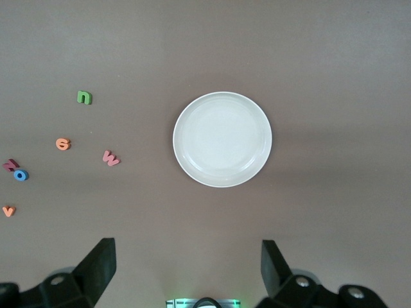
Q1. What side-to-side motion aligns the claw with the beige plate at <221, 139>?
1. 4.5 cm to the left 2. 4.5 cm to the right
A1. 2. 4.5 cm to the right

Q2. Along the gripper's axis, how far is the beige plate at <221, 139> ahead of the jaws?
1. 19.7 cm 2. 36.3 cm
A2. 2. 36.3 cm

Q3. Up or down from the gripper's aim in the wrist cam: how far to the beige plate at <221, 139>?
1. 5.0 cm down 2. 5.0 cm up
A3. 2. 5.0 cm up

